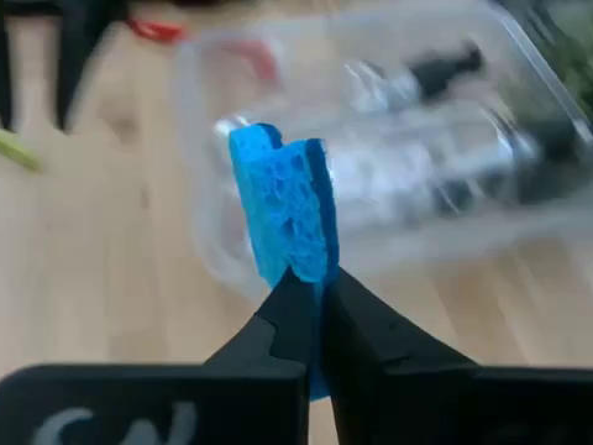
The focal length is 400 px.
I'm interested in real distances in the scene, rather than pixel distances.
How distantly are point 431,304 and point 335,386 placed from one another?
11.12 inches

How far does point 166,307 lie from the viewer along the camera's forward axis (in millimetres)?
331

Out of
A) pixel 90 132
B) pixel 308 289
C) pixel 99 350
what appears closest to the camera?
pixel 308 289

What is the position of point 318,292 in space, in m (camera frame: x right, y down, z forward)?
(0.005, 0.015, 0.089)

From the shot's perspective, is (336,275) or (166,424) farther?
(336,275)

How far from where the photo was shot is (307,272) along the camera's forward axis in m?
0.09

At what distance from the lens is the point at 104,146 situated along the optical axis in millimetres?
401

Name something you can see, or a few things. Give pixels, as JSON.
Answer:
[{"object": "clear bin", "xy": [379, 235]}, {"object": "bottles", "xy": [466, 156]}]

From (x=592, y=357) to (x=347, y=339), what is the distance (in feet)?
1.18

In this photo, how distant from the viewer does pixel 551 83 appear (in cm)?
26.9

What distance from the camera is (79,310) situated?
324mm

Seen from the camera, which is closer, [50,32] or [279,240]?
[279,240]

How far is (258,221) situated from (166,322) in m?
0.26

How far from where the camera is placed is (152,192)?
1.247 ft

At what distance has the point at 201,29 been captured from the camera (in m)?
0.49

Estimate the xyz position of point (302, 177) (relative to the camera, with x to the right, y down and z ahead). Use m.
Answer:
(0.001, -0.010, 0.092)

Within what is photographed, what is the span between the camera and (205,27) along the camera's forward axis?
492 mm

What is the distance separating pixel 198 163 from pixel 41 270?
17.0 cm
